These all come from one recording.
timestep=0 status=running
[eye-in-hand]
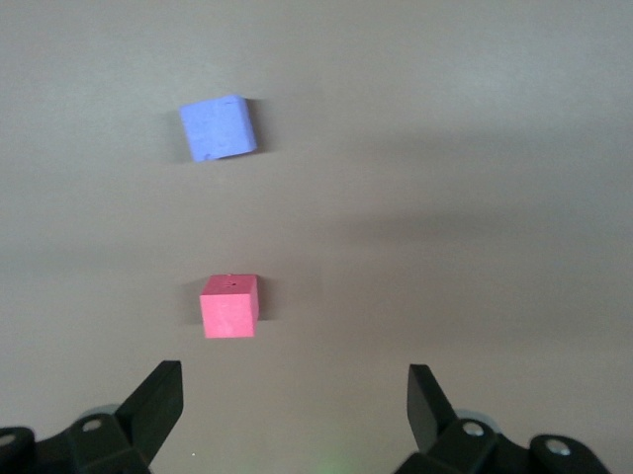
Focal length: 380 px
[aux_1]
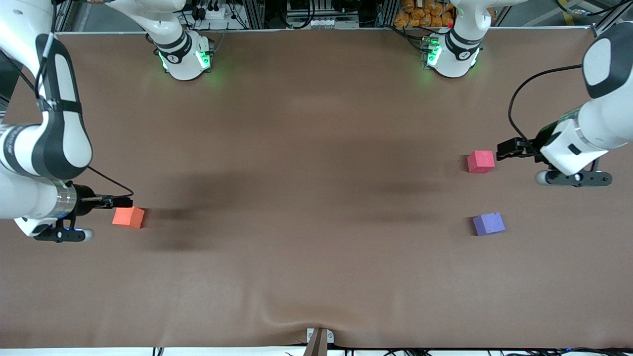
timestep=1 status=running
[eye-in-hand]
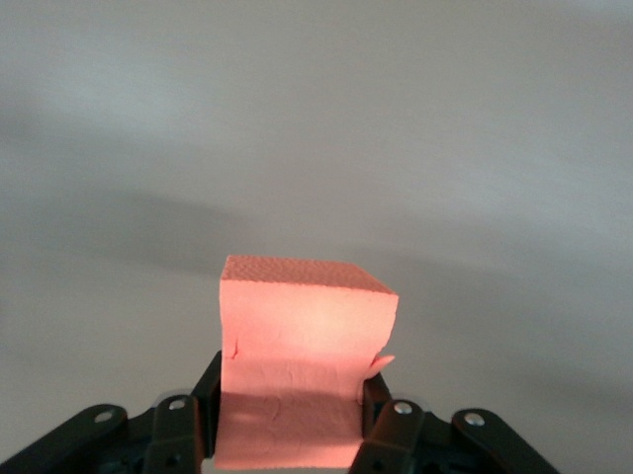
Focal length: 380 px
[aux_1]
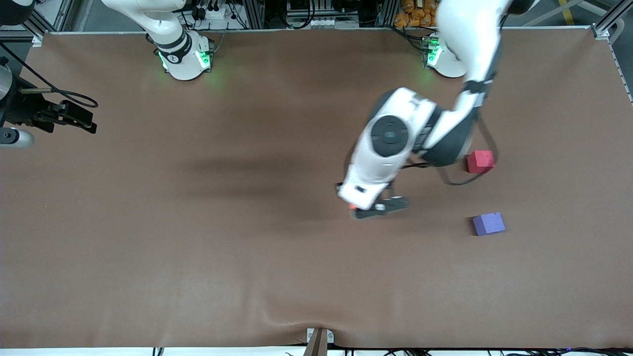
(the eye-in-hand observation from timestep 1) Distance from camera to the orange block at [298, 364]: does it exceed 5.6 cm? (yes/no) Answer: yes
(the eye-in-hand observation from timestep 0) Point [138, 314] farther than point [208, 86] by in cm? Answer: The gap is 8.6 cm.
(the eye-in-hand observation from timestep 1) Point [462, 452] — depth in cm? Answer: It's roughly 10.1 cm from the lens.
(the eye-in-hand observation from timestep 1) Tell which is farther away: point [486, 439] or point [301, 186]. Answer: That's point [301, 186].
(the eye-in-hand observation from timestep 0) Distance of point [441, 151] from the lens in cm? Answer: Point [441, 151] sits about 47.5 cm away.
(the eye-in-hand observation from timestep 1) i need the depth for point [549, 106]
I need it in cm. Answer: It's 34.6 cm away.
